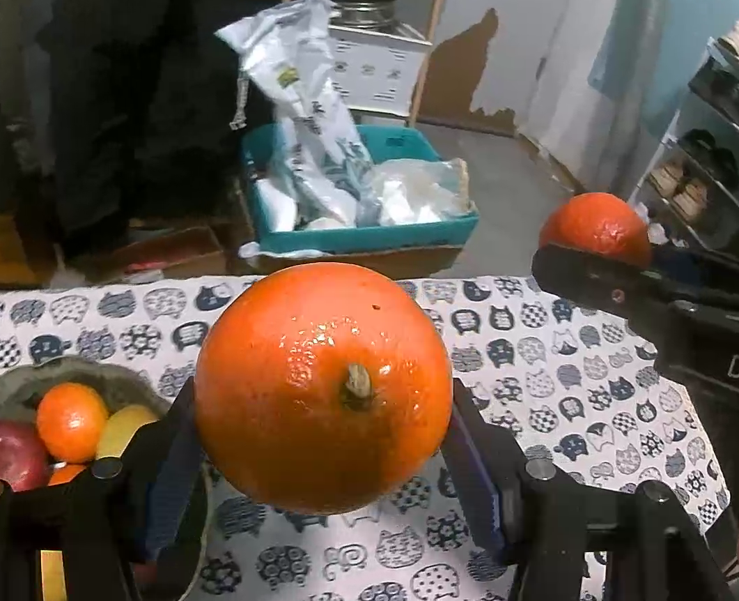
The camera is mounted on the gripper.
**Question:** Does the photo show a cat-print cloth?
**Answer:** Yes

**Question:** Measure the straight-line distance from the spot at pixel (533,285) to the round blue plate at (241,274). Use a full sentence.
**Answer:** I can't answer that: there isn't a round blue plate in the photo.

